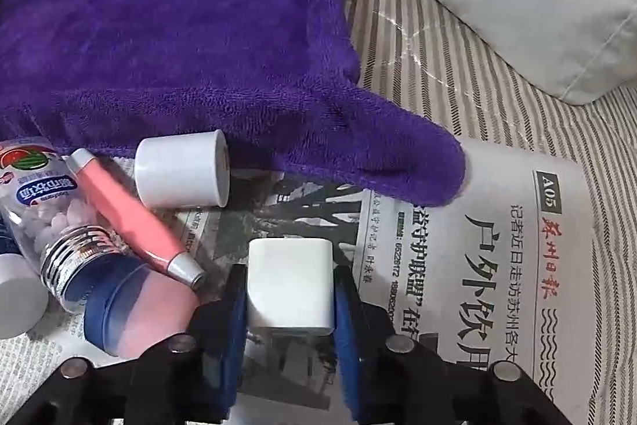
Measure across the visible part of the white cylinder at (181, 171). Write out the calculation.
Physical span ≈ 2.6 cm
Endpoints: (180, 135), (183, 207)
Span in pixels = √((183 − 180)² + (207 − 135)²) = 72 px
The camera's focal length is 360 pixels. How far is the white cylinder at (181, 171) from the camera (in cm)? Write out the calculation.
Distance from the camera = focal length × physical span / span in pixels = 360 × 2.6 / 72 = 13.0 cm
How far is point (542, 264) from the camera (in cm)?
11.9
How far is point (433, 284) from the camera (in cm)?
12.2
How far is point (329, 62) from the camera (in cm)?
12.9
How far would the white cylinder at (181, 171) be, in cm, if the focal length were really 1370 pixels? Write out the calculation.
Distance from the camera = focal length × physical span / span in pixels = 1370 × 2.6 / 72 = 49.5 cm
